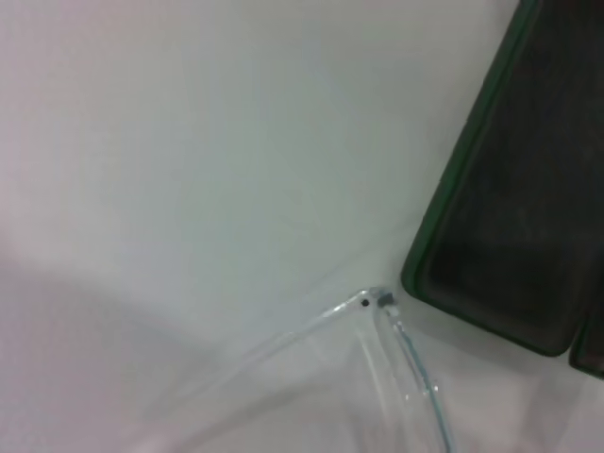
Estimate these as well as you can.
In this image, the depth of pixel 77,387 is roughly 200 mm.
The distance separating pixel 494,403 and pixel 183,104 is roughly 165 mm.
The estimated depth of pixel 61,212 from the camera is 198 mm.
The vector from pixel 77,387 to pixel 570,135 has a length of 200 mm.
